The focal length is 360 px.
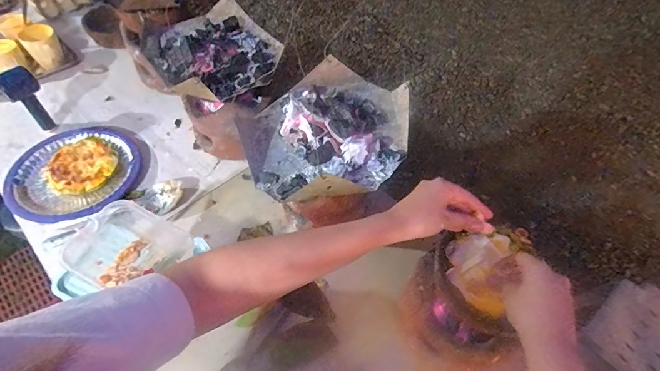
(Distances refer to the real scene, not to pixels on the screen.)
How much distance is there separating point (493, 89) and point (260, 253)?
2339 mm

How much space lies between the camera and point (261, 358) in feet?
1.925

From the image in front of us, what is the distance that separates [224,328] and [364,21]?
2.537 metres

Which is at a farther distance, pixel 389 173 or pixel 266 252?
pixel 389 173

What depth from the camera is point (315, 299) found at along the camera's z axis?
0.650 meters

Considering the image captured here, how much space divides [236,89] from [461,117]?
1.771m

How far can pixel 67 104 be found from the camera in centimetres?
92.2

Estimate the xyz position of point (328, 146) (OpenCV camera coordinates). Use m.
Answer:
(-0.003, -0.059, 0.549)

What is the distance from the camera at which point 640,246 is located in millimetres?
1641

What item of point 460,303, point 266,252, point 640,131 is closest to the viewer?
point 266,252

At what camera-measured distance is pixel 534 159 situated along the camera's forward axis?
1.959 m

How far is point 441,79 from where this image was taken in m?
2.316

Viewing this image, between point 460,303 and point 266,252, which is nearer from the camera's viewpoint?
point 266,252

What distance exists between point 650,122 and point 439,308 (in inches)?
88.86

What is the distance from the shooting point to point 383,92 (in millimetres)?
658

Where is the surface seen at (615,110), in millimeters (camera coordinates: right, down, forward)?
(1679, -441, 2109)

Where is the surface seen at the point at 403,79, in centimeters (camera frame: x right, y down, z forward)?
(48.1, -69.3, 234.0)

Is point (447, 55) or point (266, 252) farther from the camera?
point (447, 55)

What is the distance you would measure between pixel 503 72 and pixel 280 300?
2.344 meters

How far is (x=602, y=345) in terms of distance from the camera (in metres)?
1.083

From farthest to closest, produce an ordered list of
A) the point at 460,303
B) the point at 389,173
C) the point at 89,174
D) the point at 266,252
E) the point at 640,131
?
the point at 640,131 → the point at 89,174 → the point at 389,173 → the point at 460,303 → the point at 266,252

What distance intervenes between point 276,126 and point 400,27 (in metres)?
2.375

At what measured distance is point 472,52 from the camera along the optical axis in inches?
99.24
